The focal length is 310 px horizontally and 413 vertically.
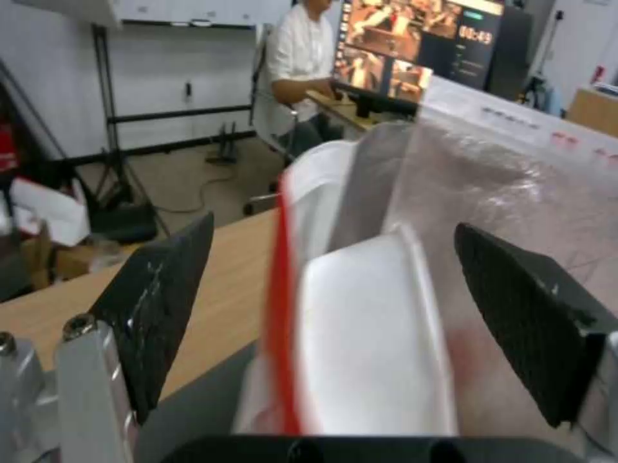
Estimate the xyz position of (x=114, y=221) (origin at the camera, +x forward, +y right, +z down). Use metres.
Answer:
(1.838, -1.147, -0.047)

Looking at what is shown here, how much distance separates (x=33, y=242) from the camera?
4.299ft

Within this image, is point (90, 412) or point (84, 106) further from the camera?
point (84, 106)

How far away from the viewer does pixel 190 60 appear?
2732mm

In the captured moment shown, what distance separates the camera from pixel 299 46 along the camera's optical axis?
6.422ft

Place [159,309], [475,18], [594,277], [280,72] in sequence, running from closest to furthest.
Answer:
1. [159,309]
2. [594,277]
3. [475,18]
4. [280,72]

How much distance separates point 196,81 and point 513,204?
116.96 inches

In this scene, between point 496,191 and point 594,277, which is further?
point 496,191

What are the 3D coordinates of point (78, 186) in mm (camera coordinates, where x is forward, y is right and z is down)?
(1898, -1413, -211)

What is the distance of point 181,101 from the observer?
2812 mm

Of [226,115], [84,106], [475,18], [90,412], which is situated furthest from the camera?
[226,115]

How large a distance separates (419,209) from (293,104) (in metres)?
1.654

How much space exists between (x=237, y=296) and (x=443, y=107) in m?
0.404

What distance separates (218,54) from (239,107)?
0.425m

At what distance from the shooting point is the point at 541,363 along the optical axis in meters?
0.084

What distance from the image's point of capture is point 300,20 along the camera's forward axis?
197.4 cm

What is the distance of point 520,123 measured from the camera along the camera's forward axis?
305 mm

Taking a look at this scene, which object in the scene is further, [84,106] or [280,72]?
[84,106]

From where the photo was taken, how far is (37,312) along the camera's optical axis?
0.467 meters

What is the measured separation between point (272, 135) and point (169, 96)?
4.091 feet

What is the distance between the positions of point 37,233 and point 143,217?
600 millimetres

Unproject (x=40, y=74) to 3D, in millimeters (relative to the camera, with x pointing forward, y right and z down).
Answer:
(2119, -1839, -810)

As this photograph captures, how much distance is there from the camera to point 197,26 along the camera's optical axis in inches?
97.76
